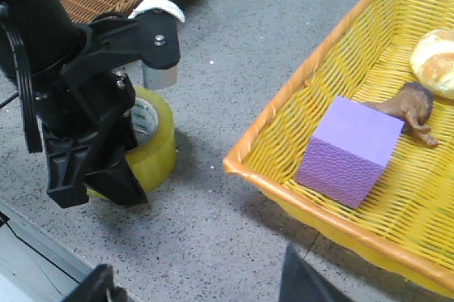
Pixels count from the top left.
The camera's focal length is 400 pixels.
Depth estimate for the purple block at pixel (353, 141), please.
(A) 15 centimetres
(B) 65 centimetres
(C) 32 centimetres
C
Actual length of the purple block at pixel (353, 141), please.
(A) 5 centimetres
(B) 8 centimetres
B
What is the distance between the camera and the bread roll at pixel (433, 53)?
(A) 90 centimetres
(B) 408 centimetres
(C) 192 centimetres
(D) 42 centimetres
D
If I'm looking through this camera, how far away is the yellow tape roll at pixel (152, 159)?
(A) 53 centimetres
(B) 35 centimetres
B
